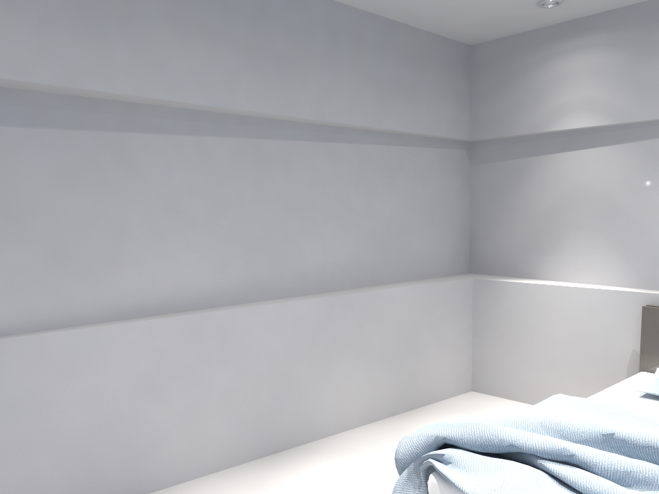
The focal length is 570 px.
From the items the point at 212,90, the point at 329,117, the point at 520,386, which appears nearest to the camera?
the point at 212,90

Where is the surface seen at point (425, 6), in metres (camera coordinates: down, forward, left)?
(-1.55, 3.68, -0.62)

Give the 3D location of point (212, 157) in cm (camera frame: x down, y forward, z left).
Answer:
(-50, 319, 65)

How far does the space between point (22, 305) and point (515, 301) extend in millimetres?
3233

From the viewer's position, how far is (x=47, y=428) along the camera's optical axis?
2.62m

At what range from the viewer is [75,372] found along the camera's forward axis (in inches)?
106

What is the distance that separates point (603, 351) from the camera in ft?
12.6

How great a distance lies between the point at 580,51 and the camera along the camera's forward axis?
3934 millimetres

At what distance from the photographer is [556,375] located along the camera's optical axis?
407 cm

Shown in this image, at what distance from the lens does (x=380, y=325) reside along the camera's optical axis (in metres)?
3.88

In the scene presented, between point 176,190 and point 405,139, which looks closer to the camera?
point 176,190

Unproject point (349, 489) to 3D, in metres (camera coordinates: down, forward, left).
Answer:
(1.26, 2.96, -0.10)

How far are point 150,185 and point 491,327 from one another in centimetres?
276

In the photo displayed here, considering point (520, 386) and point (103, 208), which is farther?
point (520, 386)

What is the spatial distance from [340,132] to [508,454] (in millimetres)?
2303

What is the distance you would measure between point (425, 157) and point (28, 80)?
2.82 meters

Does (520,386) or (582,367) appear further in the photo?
(520,386)

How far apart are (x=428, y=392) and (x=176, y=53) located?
2.87 metres

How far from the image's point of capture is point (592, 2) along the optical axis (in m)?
3.64

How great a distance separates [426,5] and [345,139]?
3.26 feet

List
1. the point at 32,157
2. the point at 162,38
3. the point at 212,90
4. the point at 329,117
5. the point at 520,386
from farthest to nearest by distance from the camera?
the point at 520,386 > the point at 329,117 > the point at 212,90 > the point at 162,38 > the point at 32,157

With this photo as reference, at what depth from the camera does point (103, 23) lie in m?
2.61

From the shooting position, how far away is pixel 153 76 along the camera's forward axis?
2776 mm
